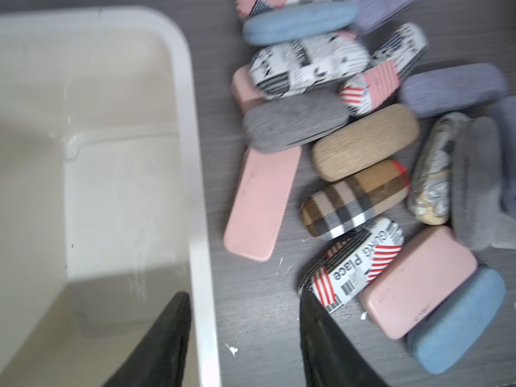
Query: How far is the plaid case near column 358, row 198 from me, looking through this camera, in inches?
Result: 11.9
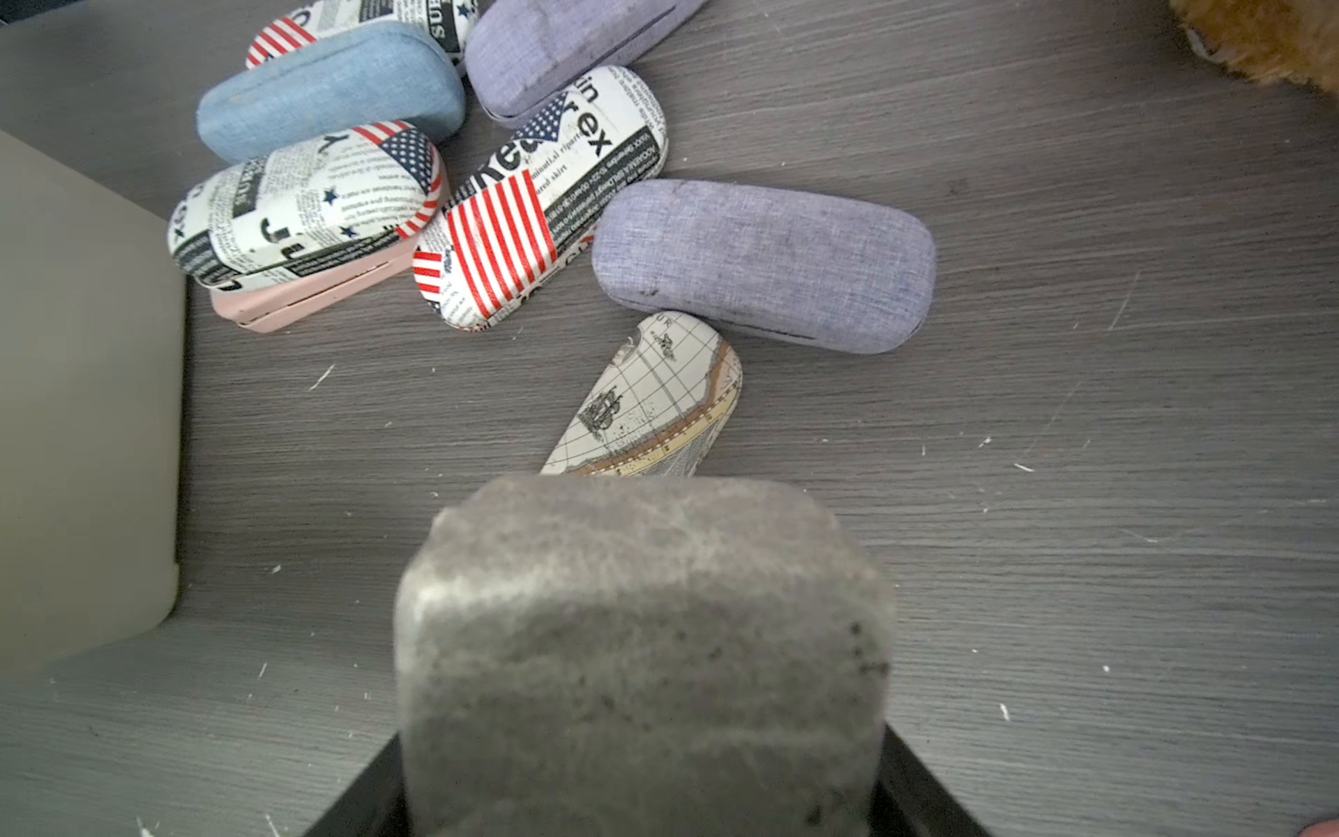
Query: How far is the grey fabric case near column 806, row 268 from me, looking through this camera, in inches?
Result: 8.0
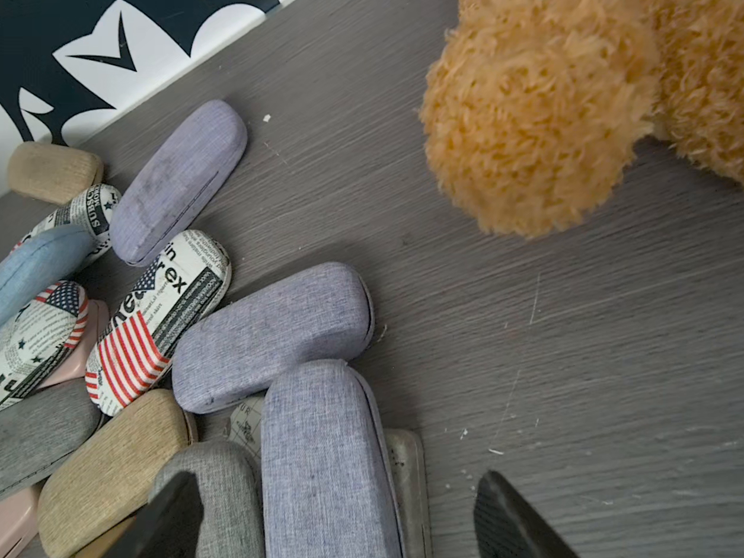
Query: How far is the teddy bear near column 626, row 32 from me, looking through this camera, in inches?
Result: 4.1
